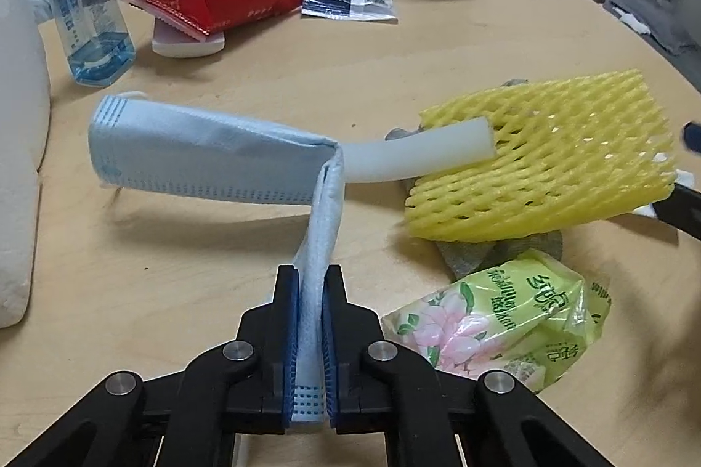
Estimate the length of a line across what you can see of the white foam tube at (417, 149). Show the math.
Actual size ≈ 1.9 cm
Edge pixels: (414, 132), (422, 176)
Size in pixels = √((422 - 414)² + (176 - 132)²) = 45 px
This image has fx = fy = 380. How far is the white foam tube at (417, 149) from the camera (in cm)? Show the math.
Depth = focal length · actual size / size in pixels = 380 · 1.9 / 45 = 16.0 cm
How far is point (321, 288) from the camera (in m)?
0.11
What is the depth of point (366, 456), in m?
0.10
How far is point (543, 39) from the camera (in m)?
0.28
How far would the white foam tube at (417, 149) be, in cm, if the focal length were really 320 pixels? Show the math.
Depth = focal length · actual size / size in pixels = 320 · 1.9 / 45 = 13.5 cm
